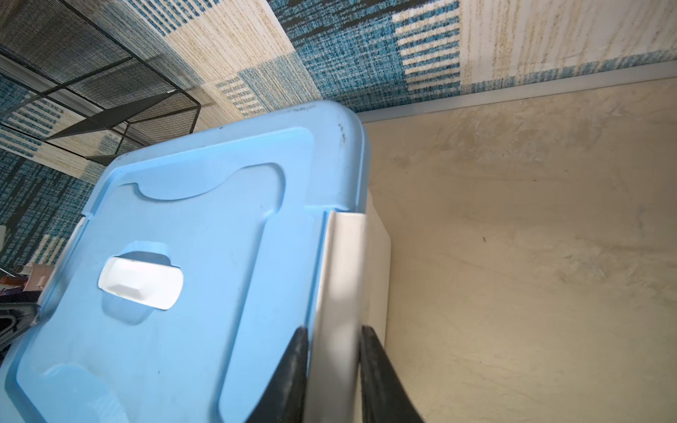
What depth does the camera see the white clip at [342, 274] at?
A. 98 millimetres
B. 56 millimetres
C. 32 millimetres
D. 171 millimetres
A
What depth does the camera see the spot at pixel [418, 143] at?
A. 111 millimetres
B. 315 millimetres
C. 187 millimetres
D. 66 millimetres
B
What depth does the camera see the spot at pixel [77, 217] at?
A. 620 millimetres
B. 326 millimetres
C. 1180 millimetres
A
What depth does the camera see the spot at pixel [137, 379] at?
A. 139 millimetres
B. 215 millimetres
A
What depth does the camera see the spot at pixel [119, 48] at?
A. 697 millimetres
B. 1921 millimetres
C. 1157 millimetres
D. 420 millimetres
D
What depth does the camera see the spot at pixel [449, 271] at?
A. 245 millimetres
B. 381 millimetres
A
